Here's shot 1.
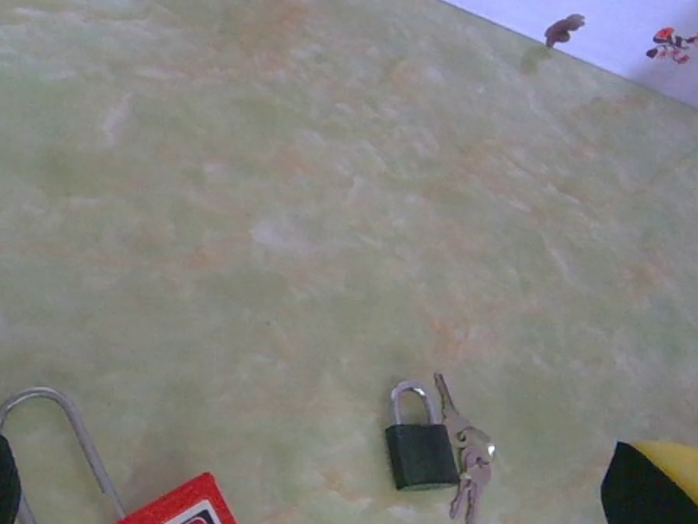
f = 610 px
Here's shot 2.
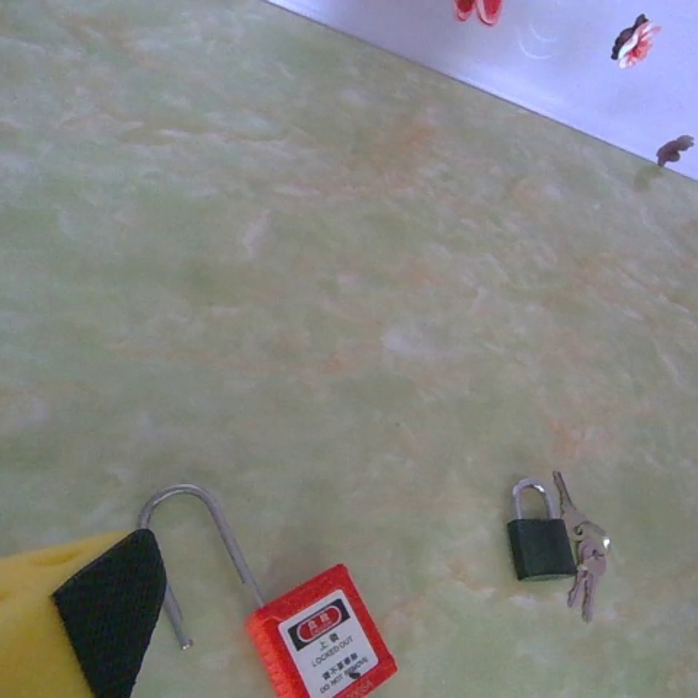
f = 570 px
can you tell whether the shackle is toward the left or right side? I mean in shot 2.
left
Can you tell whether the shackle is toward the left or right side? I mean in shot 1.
left
